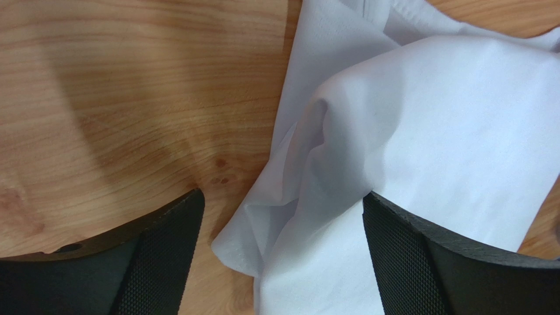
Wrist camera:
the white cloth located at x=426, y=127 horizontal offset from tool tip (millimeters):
86 to the right
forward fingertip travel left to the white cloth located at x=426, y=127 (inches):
1.7
